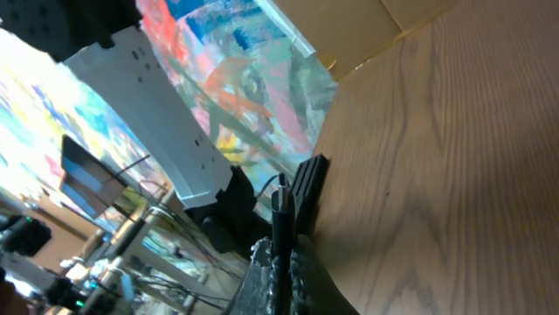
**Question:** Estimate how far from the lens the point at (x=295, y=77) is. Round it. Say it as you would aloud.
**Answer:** Eighty-eight centimetres.

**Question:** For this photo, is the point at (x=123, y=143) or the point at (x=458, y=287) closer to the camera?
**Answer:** The point at (x=458, y=287).

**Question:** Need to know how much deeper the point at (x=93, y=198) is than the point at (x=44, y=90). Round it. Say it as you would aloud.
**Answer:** Forty-seven centimetres.

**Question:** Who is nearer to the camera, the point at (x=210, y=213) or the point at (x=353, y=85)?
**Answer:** The point at (x=210, y=213).

